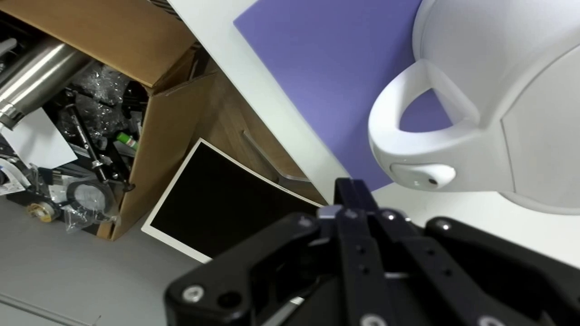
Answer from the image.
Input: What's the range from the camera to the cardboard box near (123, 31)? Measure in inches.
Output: 27.1
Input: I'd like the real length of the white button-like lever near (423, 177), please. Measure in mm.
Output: 35
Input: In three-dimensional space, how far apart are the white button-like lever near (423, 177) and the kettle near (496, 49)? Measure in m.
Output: 0.076
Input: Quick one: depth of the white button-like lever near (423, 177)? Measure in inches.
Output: 7.5
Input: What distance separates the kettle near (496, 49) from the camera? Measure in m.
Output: 0.170
